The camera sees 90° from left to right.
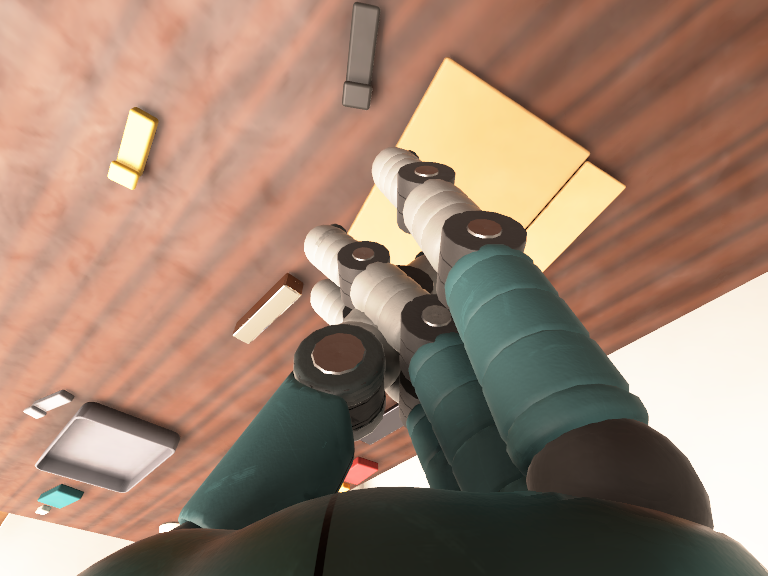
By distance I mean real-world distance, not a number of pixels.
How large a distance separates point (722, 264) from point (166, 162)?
1.479 ft

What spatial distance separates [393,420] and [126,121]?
379 millimetres

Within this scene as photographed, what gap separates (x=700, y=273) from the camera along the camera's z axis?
0.338 metres

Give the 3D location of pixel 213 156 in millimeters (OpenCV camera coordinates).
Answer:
(-115, -89, 260)

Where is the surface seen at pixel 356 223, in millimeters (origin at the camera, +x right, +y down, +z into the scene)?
(-21, -48, 289)

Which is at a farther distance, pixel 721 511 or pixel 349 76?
pixel 721 511

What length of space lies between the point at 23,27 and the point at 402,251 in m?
0.260

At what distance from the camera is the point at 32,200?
27.5cm

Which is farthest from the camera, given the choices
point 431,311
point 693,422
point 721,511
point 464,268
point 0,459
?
point 693,422

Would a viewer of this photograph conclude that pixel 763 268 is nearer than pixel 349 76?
No

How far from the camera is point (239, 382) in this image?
1.347 feet

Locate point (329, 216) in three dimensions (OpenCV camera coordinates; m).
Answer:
(-0.041, -0.054, 0.291)

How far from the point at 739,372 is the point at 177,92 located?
0.972 meters

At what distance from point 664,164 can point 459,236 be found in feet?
0.918

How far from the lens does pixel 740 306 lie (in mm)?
778

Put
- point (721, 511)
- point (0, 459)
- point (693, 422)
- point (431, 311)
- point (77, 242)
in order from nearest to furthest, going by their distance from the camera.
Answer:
point (431, 311)
point (77, 242)
point (0, 459)
point (721, 511)
point (693, 422)

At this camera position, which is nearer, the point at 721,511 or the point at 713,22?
the point at 713,22

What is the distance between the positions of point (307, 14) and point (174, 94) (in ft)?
0.311

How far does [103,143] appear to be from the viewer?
25.3 centimetres

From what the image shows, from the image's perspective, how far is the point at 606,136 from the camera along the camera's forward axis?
260 millimetres

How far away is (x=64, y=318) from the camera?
1.136ft

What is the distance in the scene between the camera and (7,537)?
1.298 metres

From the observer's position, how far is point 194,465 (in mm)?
517
